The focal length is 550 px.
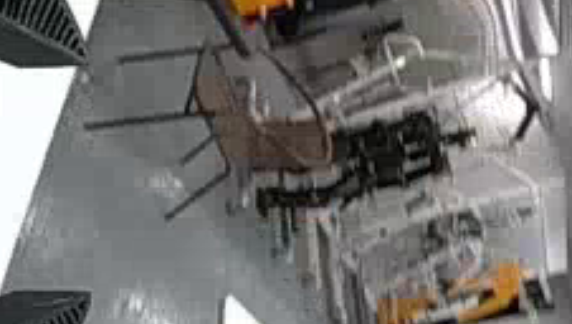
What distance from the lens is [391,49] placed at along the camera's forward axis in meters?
3.723

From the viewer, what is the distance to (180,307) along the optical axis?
2322 millimetres

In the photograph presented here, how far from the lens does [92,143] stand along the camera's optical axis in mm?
2063

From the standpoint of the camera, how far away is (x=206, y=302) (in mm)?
2546

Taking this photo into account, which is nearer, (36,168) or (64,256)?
(36,168)

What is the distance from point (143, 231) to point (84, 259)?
0.395 meters

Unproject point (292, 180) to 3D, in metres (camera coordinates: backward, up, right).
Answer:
(-4.070, -0.142, 0.044)

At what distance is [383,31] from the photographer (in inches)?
190.63

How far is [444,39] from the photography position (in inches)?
193.72

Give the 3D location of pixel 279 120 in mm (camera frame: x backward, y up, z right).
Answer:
(-2379, 179, -29)

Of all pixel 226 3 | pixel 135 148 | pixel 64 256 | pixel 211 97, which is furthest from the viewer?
pixel 135 148

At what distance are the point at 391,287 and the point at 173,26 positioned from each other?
349.8 centimetres

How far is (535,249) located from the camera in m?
6.993

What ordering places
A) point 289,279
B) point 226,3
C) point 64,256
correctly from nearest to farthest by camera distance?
point 226,3 < point 64,256 < point 289,279

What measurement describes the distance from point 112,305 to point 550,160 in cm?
582.7

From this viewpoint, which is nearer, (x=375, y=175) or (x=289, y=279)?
(x=375, y=175)

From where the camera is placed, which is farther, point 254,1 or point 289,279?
point 289,279

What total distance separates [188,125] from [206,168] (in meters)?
0.251

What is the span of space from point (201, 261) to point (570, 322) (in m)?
8.581

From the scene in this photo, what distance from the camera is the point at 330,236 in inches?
185.06

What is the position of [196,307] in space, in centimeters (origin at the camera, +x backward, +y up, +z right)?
(-243.0, -65.1, -40.2)

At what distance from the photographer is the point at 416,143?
3.083 meters

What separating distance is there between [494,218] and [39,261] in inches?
131.25
